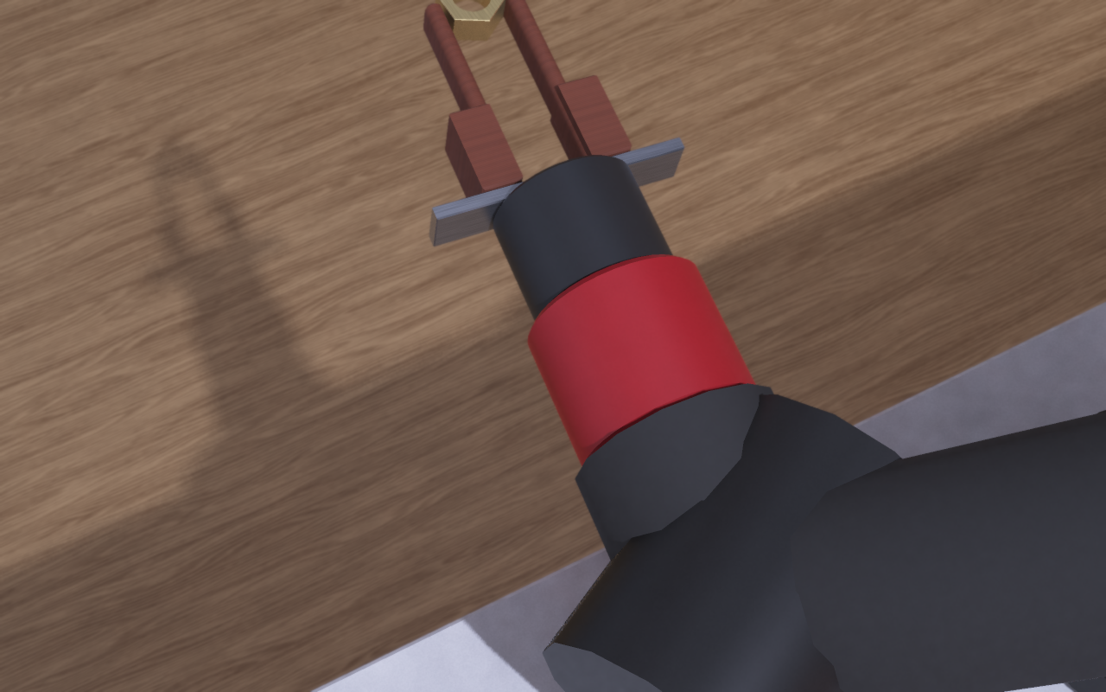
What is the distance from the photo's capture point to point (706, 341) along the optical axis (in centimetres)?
54.9

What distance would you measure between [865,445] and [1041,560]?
80 millimetres

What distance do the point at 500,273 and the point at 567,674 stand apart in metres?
1.234

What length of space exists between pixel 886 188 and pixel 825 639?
4.530 feet

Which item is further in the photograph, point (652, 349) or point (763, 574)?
point (652, 349)

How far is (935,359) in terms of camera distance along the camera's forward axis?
1.695 metres

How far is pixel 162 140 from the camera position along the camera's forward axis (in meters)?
1.841

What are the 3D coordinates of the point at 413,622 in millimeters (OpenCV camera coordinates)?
(-143, 283, 1556)

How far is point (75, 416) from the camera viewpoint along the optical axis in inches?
65.67

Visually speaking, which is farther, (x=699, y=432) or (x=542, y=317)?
(x=542, y=317)

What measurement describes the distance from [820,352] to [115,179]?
2.805 ft

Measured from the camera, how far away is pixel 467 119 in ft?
1.975

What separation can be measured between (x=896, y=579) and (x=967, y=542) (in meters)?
0.025

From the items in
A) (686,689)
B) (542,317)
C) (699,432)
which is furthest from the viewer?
(542,317)

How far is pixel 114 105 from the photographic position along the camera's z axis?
1866 mm

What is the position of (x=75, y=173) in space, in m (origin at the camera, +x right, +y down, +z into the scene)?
(-0.571, -0.206, 1.819)

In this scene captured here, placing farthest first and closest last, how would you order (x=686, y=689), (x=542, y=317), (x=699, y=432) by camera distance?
(x=542, y=317), (x=699, y=432), (x=686, y=689)

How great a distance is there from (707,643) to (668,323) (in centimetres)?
12.1

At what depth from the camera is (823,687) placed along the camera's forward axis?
19.18 inches

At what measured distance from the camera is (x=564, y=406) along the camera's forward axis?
0.561m

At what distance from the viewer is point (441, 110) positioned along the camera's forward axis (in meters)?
1.860

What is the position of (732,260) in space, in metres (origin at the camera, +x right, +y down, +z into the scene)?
(0.207, -0.098, 1.757)

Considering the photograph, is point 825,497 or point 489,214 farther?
point 489,214
